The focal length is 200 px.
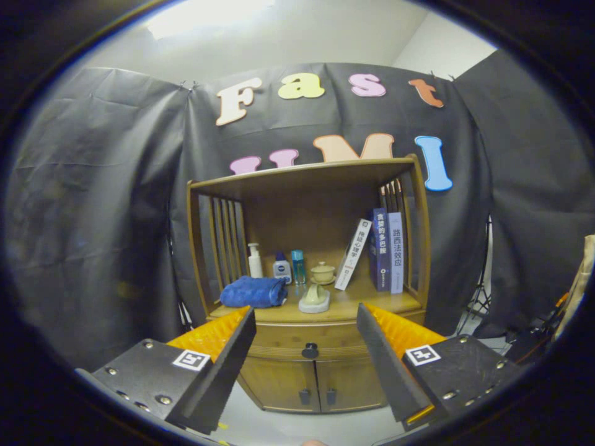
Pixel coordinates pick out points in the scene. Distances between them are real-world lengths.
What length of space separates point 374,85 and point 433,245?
978 millimetres

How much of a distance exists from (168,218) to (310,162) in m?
0.68

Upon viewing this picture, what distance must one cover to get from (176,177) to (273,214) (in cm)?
51.6

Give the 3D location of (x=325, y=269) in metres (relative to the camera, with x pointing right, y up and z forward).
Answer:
(0.093, -0.175, 0.651)

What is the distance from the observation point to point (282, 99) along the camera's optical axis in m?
0.82

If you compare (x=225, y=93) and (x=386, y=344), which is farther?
(x=225, y=93)

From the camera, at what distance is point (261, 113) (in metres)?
0.83

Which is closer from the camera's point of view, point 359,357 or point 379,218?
point 359,357

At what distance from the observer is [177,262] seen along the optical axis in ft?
2.51

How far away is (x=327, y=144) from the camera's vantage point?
2.587ft

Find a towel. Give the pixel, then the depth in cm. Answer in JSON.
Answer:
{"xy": [253, 292], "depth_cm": 49.6}

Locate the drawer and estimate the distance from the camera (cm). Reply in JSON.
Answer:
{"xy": [308, 339], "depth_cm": 38.6}

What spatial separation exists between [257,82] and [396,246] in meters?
1.14

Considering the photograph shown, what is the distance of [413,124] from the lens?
75.6 cm

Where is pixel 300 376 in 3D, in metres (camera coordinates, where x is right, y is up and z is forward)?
(0.003, -0.467, 0.387)

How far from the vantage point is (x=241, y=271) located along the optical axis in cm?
68.7

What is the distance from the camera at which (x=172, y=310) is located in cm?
68.6

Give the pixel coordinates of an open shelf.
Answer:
(356, 303)

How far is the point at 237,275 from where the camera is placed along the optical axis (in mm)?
663
